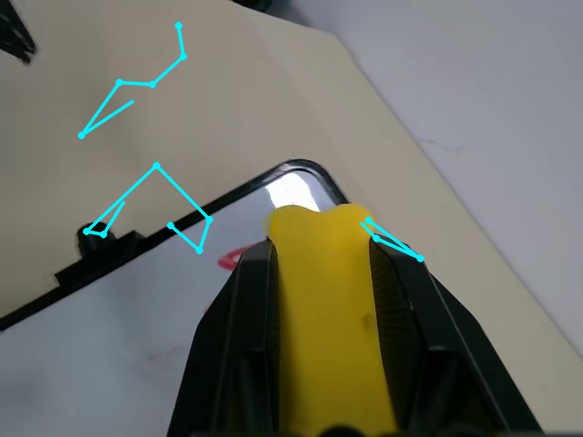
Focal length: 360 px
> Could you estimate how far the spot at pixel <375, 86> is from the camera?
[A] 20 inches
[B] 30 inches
A
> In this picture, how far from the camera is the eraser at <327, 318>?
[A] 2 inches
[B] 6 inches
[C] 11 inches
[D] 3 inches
D
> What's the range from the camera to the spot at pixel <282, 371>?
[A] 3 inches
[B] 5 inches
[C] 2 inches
A
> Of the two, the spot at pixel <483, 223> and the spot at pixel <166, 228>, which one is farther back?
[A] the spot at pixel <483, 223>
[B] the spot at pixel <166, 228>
A
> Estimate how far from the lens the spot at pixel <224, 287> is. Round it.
3 inches.
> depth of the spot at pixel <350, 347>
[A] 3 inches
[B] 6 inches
A
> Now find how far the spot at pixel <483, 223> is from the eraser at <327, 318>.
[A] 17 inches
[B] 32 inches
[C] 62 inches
A
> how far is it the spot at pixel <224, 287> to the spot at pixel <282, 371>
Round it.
1 inch.
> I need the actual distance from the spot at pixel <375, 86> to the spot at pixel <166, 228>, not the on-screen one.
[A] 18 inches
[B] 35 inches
A
